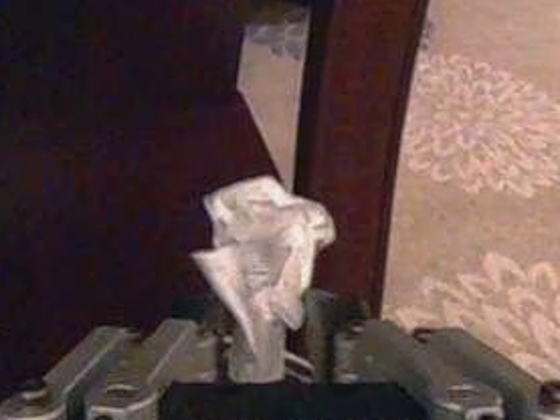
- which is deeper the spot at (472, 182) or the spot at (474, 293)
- The spot at (472, 182).
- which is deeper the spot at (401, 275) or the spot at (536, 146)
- The spot at (536, 146).
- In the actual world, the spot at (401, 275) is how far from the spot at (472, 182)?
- About 19.3 cm.
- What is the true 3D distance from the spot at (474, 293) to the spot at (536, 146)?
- About 30.7 cm.
